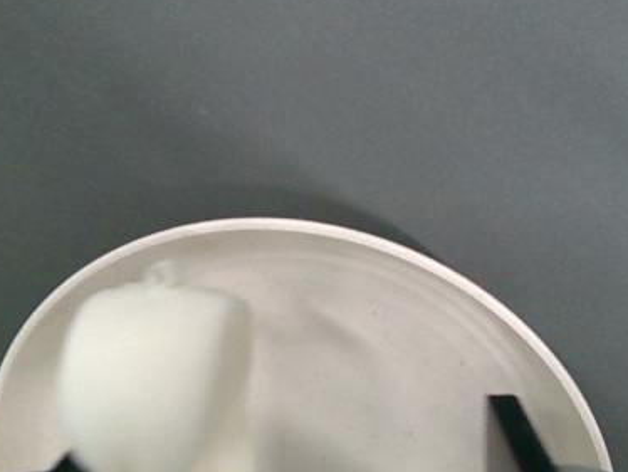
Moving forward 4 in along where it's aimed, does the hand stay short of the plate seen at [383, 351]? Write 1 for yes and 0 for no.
0
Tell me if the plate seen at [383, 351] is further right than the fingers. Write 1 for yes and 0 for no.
1
